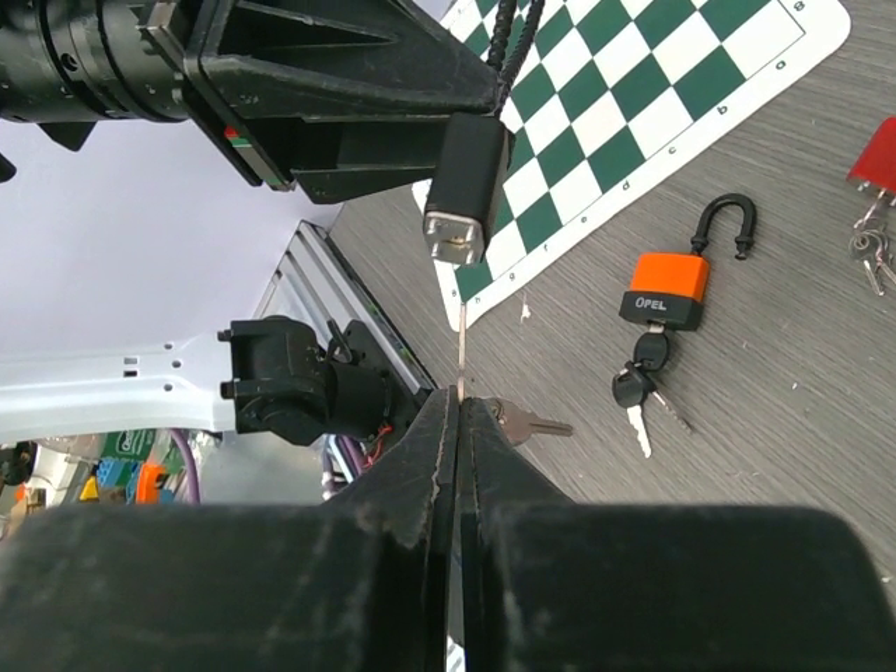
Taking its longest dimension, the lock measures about 4.1 cm.
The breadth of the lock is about 1.8 cm.
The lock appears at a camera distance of 16.1 cm.
